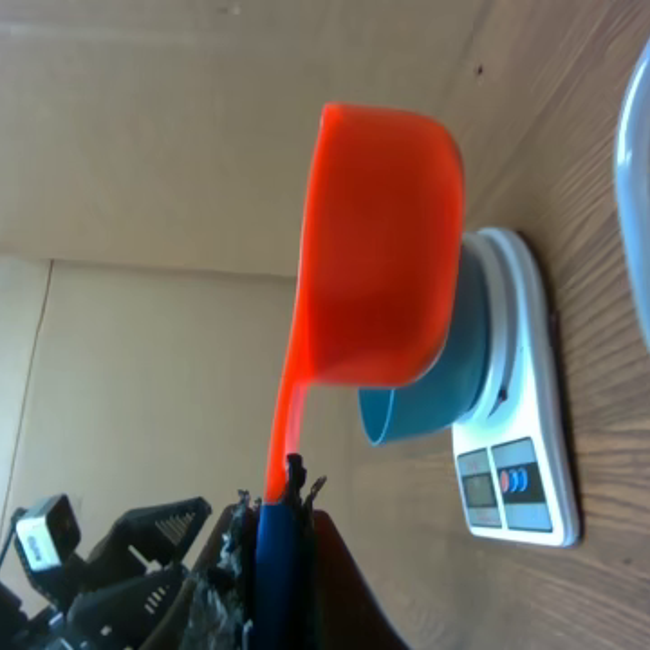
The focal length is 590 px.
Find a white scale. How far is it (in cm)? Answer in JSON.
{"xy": [519, 497], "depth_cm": 37.6}
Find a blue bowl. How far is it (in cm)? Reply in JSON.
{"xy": [405, 412], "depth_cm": 37.1}
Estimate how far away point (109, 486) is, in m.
1.14
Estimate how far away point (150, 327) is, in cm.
119.4
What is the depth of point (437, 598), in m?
0.58
